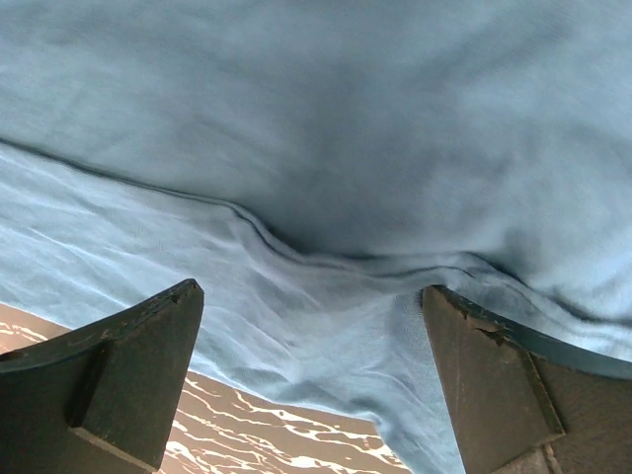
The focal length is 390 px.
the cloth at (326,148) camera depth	5.1 inches
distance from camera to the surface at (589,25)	3.4 inches
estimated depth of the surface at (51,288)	8.9 inches
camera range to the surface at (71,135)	6.2 inches
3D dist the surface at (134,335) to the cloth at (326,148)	3.2 inches
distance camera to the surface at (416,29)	3.9 inches
